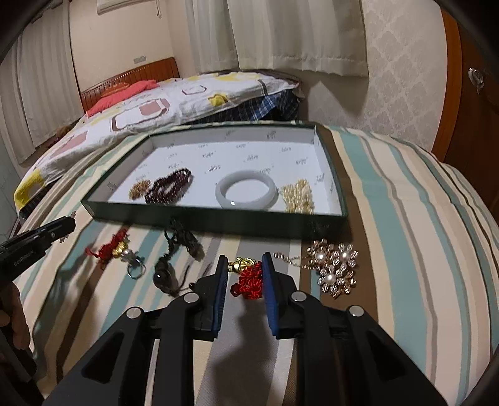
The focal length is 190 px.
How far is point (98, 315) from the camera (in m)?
0.124
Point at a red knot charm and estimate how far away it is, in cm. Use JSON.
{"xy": [249, 279], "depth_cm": 11.8}
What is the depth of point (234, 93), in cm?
71.3
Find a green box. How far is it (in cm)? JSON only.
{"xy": [215, 216], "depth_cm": 16.7}
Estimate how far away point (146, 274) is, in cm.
15.8
